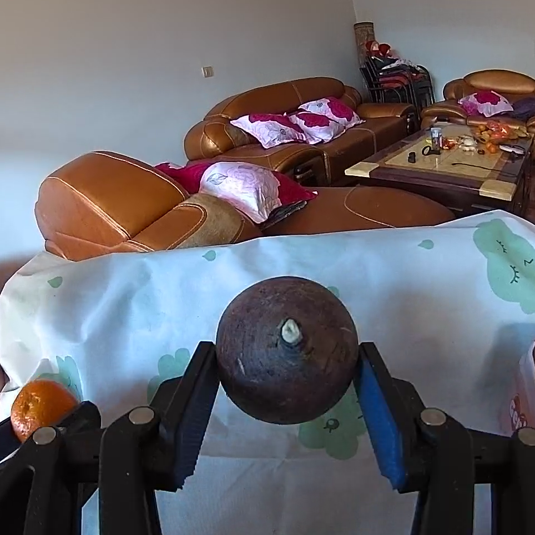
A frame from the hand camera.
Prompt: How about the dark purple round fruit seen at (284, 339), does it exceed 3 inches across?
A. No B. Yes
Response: A. No

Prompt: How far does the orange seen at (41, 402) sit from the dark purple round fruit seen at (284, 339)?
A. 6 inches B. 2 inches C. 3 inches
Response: A. 6 inches

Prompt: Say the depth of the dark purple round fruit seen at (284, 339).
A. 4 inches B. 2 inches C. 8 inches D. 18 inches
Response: A. 4 inches

